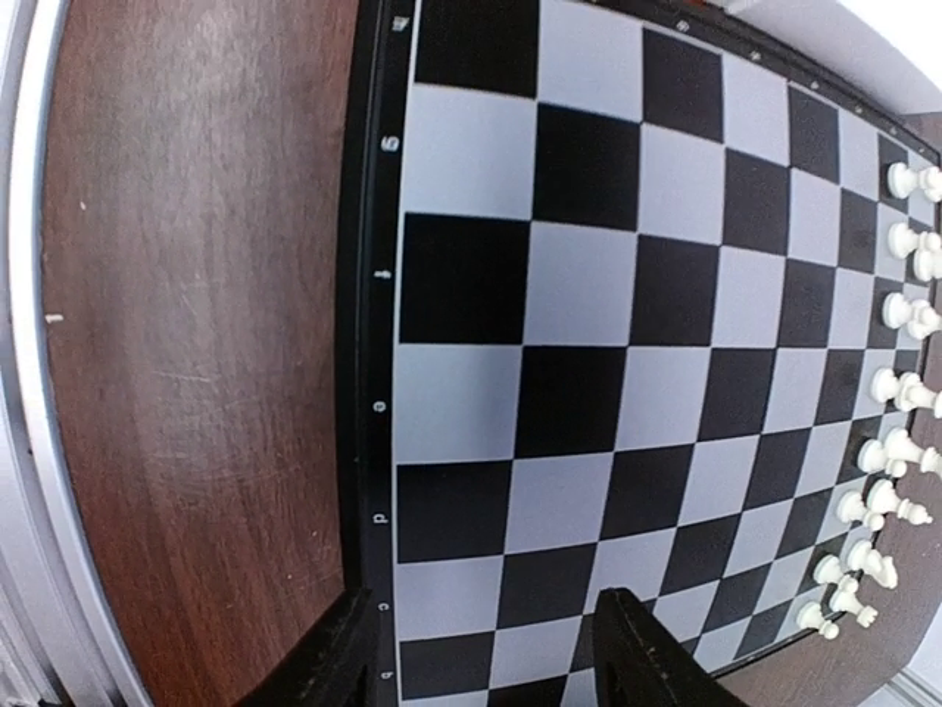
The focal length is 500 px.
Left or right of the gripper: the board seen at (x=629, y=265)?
Right.
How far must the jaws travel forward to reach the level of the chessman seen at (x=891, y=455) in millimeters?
87 mm.
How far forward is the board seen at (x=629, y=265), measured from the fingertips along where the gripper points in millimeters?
67 mm.
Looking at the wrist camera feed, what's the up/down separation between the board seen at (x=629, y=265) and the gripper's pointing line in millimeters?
Up: 55 mm.
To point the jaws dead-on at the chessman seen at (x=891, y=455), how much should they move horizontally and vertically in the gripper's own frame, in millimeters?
Right: 203 mm; down: 35 mm.
